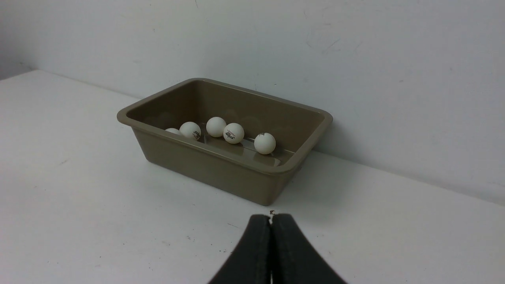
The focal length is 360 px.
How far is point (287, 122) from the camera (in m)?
0.66
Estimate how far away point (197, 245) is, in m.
0.47
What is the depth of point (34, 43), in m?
0.91
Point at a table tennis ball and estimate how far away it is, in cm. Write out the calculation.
Position in the image: (234, 130)
Endpoints: (223, 133), (244, 133)
Size in pixels = 244 - 223 = 21 px
Physical size ≈ 4.0 cm
Distance = focal length · physical size / size in pixels = 360 · 4.0 / 21 = 68.6 cm
